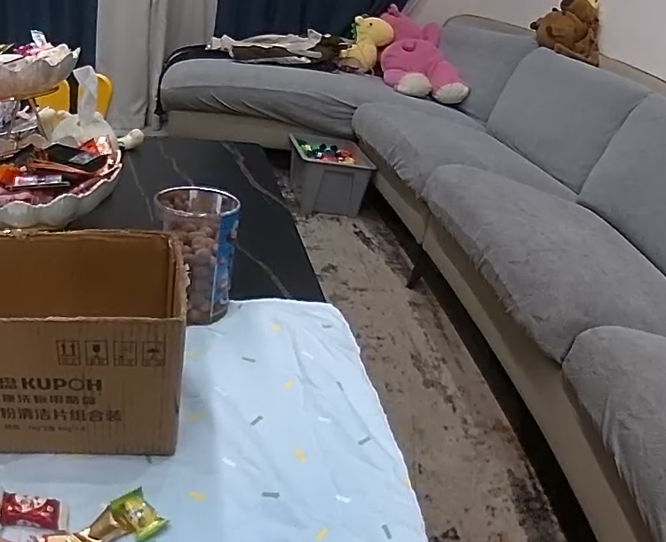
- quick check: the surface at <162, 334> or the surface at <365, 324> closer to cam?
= surface at <162, 334>
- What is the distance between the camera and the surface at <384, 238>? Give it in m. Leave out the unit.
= 1.96
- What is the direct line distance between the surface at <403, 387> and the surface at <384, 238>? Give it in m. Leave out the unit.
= 0.79
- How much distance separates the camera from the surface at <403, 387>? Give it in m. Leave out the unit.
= 1.27
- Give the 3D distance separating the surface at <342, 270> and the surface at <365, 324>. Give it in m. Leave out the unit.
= 0.28
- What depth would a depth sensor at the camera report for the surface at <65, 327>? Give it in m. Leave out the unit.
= 0.36
